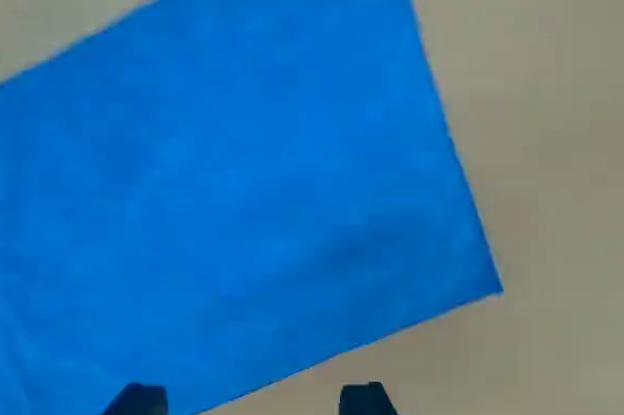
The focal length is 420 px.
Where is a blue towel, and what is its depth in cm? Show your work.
Location: (216, 198)
Endpoints: (111, 27), (229, 399)
Span in the image = √((229 - 111)² + (399 - 27)²) = 390 px
Actual span ≈ 34.6 cm
Depth = focal length · actual span / span in the image = 420 · 34.6 / 390 = 37.3 cm
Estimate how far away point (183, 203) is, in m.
0.36
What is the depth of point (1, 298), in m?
0.38
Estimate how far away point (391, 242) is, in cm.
37.6
